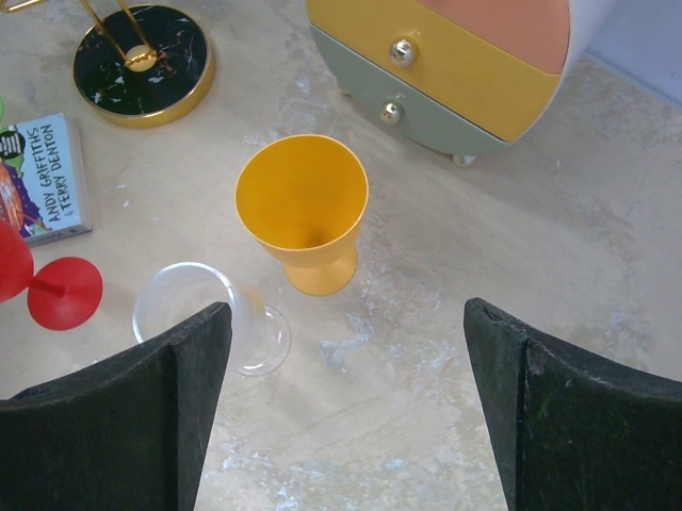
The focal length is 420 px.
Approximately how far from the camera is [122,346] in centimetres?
40.3

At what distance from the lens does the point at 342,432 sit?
38.1 cm

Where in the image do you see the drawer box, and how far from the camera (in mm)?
(458,64), 315 mm

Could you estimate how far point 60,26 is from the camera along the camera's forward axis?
504 mm

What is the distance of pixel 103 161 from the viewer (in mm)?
456

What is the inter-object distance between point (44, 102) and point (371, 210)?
0.40 meters

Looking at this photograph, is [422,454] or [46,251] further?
[46,251]

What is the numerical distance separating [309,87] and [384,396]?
1.138 ft

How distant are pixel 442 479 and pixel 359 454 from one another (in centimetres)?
7.7

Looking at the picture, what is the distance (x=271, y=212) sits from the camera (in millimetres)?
315

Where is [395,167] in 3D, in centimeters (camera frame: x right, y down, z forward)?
(5.1, -10.1, 45.2)

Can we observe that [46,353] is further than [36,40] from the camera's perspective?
No

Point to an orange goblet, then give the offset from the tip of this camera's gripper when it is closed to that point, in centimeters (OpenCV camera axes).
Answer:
(301, 203), offset (-3.7, -6.2, 18.8)

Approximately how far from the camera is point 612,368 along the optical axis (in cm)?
8.3

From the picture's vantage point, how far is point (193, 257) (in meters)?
0.43

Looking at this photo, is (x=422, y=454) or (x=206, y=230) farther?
(x=206, y=230)

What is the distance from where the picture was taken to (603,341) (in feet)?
1.32

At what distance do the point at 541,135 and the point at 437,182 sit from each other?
0.13 metres

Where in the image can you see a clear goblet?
(197, 309)

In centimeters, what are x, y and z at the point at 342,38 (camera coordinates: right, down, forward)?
(-0.5, -19.9, 37.2)
